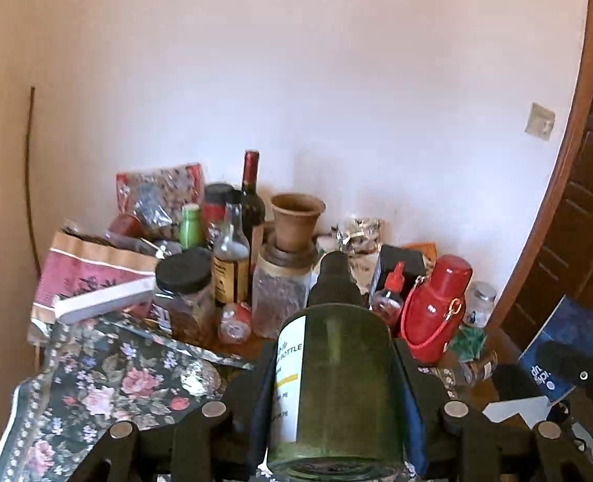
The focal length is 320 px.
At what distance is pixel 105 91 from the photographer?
644 millimetres

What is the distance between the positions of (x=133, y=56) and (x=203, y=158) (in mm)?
332

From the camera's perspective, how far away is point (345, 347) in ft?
0.291

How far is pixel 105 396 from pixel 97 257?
0.267 meters

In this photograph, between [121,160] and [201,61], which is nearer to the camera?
[201,61]

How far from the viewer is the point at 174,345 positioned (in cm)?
44.3

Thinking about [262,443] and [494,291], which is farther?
[494,291]

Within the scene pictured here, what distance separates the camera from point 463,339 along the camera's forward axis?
741 millimetres

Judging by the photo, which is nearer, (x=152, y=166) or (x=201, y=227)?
(x=201, y=227)

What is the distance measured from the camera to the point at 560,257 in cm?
129.2

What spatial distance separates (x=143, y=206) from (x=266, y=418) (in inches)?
30.08

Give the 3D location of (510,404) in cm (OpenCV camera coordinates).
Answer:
(102.1, 78.3, 114.1)

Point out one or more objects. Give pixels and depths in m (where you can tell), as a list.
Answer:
- floral tablecloth (91, 407): 0.360 m
- blue tub (580, 323)
- crumpled foil ball (200, 375): 0.417 m
- wine bottle (252, 204): 0.582 m
- clay pot (297, 219): 0.468 m
- dark green spray bottle (336, 391): 0.077 m

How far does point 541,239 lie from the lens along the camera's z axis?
2.482 ft

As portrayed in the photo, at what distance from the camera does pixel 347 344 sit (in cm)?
9.0

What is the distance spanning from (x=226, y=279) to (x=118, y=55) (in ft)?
2.038

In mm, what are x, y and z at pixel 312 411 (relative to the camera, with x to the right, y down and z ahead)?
(3, 43, 74)

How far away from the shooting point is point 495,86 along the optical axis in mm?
595
